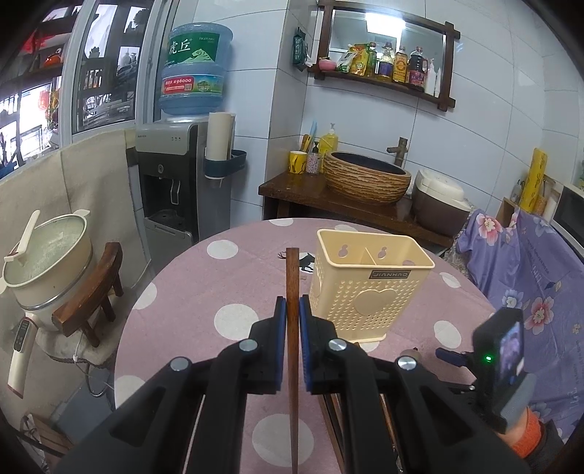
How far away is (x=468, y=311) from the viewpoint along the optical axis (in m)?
0.377

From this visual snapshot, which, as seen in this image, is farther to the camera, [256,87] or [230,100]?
[230,100]

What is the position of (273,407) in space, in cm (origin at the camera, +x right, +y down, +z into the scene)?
(-2.3, 19.5, 21.7)

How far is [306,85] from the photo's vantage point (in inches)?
38.64

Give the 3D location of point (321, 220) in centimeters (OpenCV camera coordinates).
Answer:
(8.4, -7.5, 65.5)

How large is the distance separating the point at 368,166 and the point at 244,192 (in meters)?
0.619

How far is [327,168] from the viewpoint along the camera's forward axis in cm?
84.6

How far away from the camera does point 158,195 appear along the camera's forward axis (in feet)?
2.652

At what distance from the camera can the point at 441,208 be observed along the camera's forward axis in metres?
0.641

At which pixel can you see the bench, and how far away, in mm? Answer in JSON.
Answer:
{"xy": [190, 291], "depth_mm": 357}

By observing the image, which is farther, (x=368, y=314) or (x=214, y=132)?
(x=214, y=132)

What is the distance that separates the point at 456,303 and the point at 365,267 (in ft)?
1.201

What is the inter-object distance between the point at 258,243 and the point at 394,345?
35.7 centimetres

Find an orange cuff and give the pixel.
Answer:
(526, 434)

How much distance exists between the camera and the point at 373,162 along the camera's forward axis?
3.291 ft

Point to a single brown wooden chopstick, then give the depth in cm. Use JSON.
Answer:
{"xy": [292, 284], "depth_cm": 12.3}

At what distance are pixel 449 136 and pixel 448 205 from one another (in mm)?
591

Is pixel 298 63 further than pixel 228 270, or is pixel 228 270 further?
pixel 298 63

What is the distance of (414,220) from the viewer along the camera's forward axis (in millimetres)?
769

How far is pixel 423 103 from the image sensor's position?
0.836 metres
